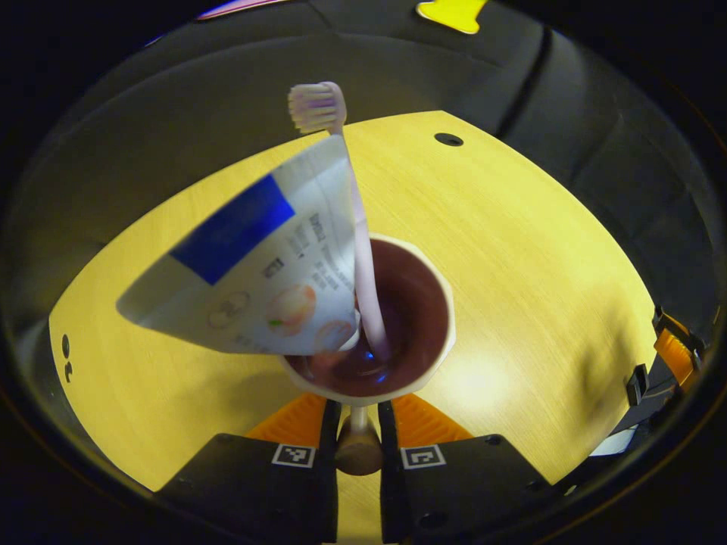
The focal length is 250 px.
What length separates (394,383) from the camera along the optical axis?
0.318 ft

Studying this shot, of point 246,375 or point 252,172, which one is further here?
point 252,172

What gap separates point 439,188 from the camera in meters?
0.299

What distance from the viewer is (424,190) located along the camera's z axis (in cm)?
29.3

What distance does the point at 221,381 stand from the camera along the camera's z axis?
7.09 inches

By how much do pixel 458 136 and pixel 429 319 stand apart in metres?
0.424

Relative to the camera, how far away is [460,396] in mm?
180

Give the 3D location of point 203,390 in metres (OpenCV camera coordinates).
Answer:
(-0.157, 0.130, 0.173)

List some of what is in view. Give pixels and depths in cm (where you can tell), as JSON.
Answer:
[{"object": "toothbrush", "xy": [365, 268]}, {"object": "cup", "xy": [408, 303], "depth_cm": 12.6}]

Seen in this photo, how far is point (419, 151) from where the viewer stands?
334mm

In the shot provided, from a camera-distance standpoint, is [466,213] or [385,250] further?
[466,213]

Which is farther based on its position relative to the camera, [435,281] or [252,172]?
[252,172]

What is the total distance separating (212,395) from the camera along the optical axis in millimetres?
172

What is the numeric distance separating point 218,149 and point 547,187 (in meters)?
0.524

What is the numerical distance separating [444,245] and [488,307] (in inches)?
3.52

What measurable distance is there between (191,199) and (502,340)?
0.444 metres

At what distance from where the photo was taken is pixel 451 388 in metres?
0.184

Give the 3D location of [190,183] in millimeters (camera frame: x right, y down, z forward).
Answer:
(-268, -160, 283)
